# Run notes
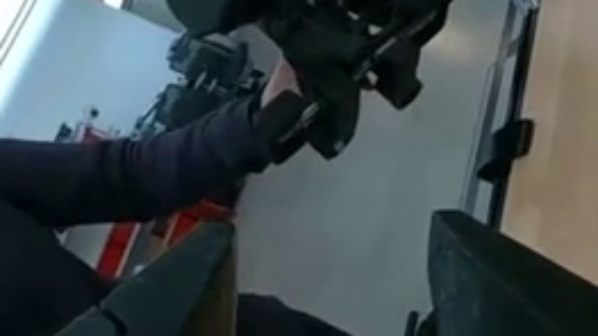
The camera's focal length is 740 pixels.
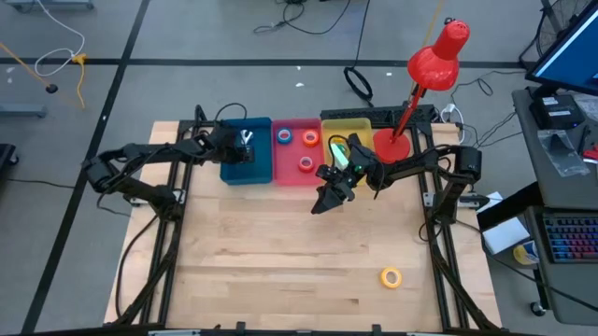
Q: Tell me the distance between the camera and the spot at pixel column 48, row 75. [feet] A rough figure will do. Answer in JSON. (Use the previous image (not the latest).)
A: {"value_ft": 14}
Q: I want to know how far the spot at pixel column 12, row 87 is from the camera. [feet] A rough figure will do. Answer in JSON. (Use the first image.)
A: {"value_ft": 14}
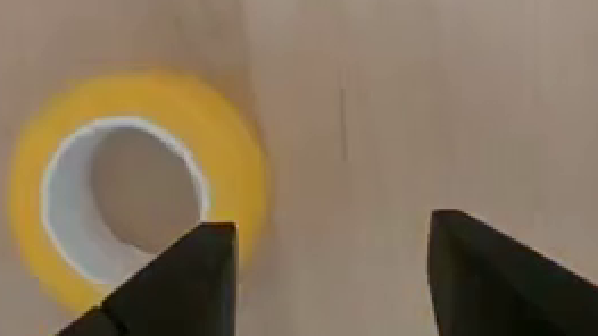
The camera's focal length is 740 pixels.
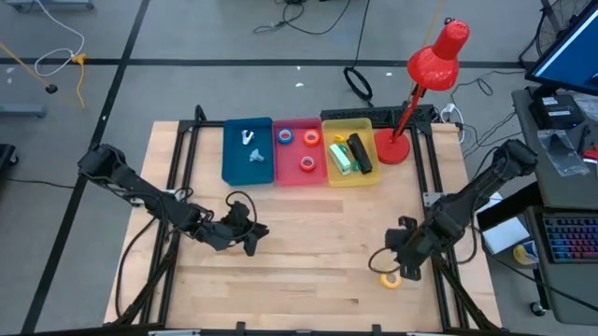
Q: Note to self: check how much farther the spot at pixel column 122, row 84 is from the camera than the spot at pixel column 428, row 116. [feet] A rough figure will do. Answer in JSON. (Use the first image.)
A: {"value_ft": 5}
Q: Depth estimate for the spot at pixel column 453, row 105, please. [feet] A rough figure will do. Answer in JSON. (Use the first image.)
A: {"value_ft": 9}
